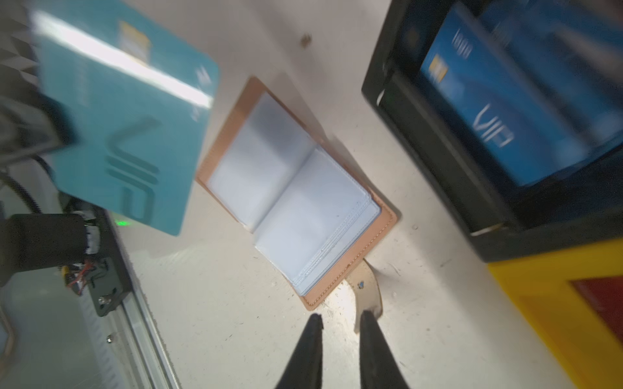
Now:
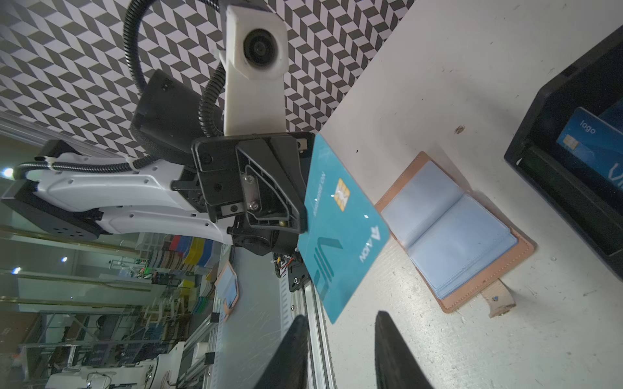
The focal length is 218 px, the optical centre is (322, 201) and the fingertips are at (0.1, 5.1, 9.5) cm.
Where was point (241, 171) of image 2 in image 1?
out of view
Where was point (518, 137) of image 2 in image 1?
[378, 56]
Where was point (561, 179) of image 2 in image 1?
[424, 125]
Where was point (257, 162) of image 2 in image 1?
out of view
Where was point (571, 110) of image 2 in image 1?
[444, 10]
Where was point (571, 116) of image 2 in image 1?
[443, 21]
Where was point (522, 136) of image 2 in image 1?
[383, 56]
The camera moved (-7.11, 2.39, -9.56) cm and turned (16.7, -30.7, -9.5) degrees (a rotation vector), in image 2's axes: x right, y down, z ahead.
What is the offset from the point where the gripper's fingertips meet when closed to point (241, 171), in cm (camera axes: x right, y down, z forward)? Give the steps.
Same point in image 1: out of view, so can't triangulate
Depth ≈ 16.8 cm
Right of the camera = (x - centre x) × depth / focal length = (241 - 322) × 16.8 / 218 = -6.2 cm
Down from the camera = (y - centre y) × depth / focal length = (171 - 201) × 16.8 / 218 = -2.3 cm
From the fingertips = (right, down, depth) - fingertips = (-6.2, -2.3, 16.8) - (0.1, 5.1, 9.5) = (-6.3, -7.4, 7.3) cm
Between the fingers? no
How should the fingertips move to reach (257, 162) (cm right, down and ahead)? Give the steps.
Same point in image 1: out of view, so can't triangulate
Depth ≈ 14.9 cm
Right of the camera ≈ -4.5 cm
Down from the camera ≈ -2.5 cm
From the fingertips = (right, down, depth) - fingertips = (-4.5, -2.5, 14.9) - (0.1, 5.1, 9.5) = (-4.6, -7.6, 5.4) cm
Between the fingers? no
